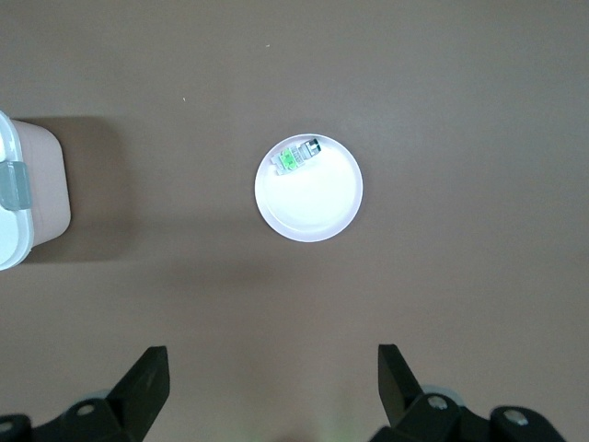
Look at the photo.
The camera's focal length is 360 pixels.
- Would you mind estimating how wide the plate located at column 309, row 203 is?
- roughly 18.5 cm
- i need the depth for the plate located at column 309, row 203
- 63.0 cm, roughly.
